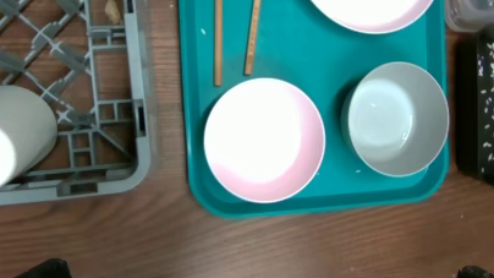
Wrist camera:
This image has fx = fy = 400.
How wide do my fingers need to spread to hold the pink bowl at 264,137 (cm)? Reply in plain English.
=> It measures about 11.9 cm.
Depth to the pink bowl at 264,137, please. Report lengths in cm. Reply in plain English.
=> 41.2 cm or so.
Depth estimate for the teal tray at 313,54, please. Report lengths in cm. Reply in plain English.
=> Roughly 44.0 cm.
